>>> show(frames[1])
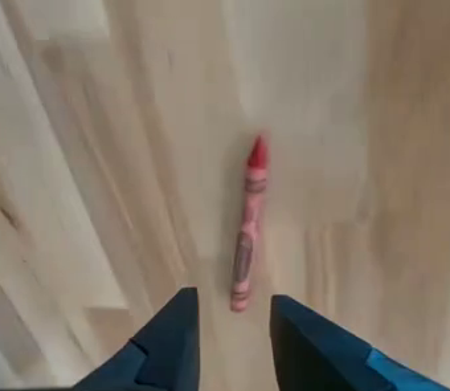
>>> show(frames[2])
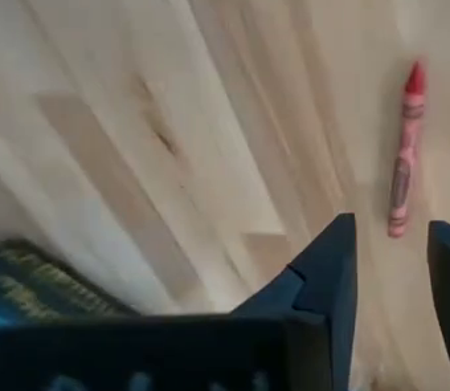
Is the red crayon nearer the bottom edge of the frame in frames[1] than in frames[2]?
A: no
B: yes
B

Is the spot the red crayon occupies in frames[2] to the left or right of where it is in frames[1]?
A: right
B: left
A

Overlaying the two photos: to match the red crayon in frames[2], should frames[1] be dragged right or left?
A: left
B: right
B

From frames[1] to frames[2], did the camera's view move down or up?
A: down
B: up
A

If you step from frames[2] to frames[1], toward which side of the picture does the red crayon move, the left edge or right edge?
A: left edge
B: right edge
A

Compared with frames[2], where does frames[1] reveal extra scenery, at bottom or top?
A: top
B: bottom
A

